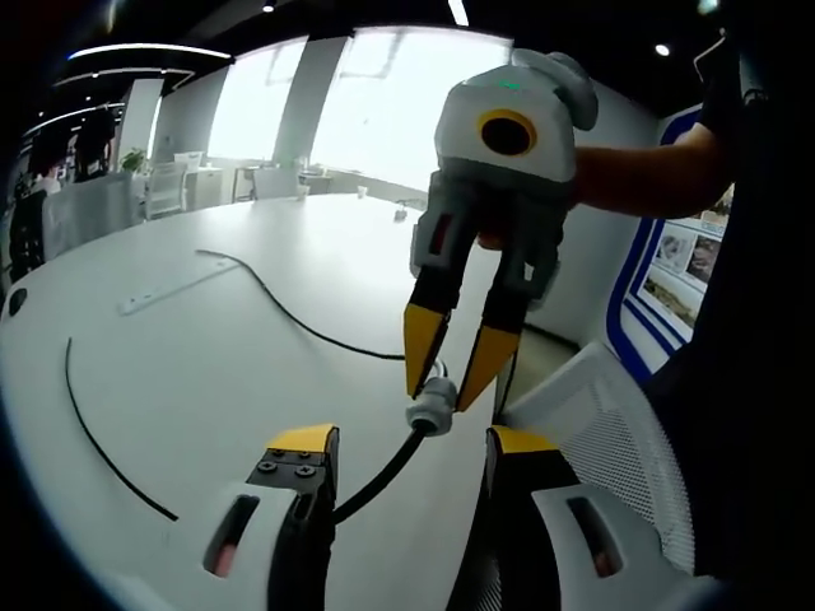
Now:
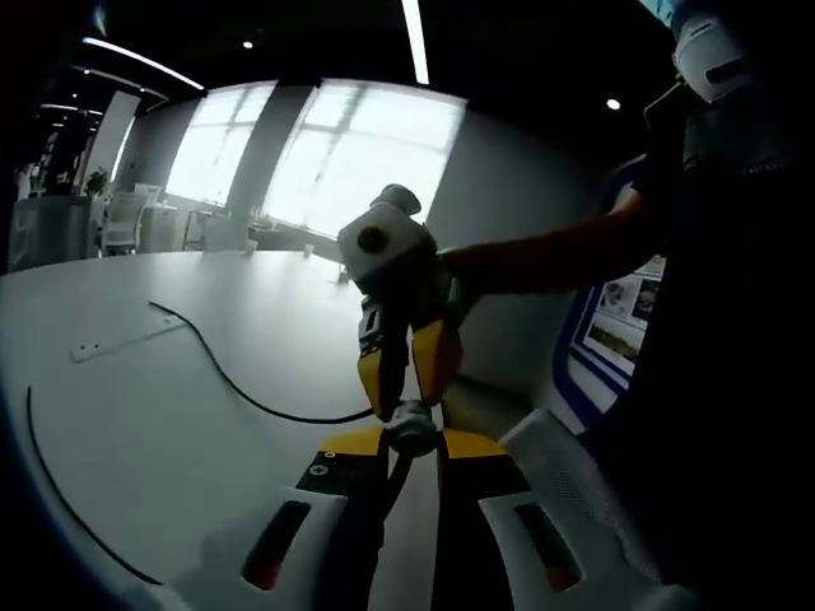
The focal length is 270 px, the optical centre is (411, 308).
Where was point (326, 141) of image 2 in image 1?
[369, 87]
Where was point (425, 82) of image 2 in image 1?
[465, 23]
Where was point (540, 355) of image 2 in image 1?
[595, 303]
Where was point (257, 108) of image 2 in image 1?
[292, 65]
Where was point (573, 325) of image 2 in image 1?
[629, 274]
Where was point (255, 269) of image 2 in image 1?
[308, 211]
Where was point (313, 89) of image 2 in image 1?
[348, 39]
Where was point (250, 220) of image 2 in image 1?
[299, 169]
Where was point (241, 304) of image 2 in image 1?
[296, 243]
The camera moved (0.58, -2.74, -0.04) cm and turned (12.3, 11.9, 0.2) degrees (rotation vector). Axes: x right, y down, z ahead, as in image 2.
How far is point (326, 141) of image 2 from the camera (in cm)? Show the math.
Match in image 1: (369, 87)
Lens distortion: too large to triangulate
Depth ~ 247.0 cm
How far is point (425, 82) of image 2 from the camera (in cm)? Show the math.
Match in image 1: (465, 23)
Lens distortion: too large to triangulate
Depth ~ 205.1 cm
